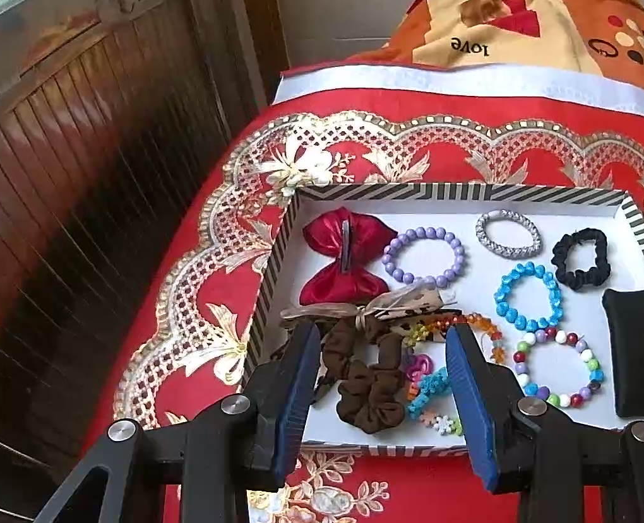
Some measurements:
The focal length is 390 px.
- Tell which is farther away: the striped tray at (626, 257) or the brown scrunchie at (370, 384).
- The striped tray.
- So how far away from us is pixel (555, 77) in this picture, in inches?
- 14.7in.
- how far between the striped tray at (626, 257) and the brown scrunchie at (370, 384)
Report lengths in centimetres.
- 26.2cm.
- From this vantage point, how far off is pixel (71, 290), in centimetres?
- 38.3cm.
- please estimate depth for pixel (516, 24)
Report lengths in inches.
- 16.1in.
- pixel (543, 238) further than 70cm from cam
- No.
